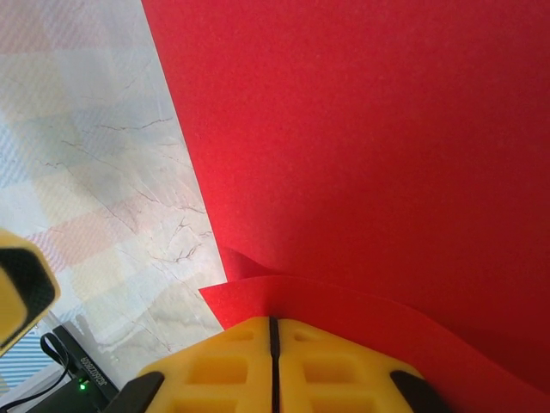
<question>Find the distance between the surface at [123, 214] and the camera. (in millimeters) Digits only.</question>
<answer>134</answer>
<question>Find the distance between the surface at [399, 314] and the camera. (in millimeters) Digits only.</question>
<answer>61</answer>
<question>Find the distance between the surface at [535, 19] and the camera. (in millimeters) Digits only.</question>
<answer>36</answer>
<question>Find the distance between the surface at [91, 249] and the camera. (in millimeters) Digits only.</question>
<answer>185</answer>
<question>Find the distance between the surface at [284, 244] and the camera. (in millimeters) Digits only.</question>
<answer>76</answer>
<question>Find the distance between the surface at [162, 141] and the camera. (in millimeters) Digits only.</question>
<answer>94</answer>
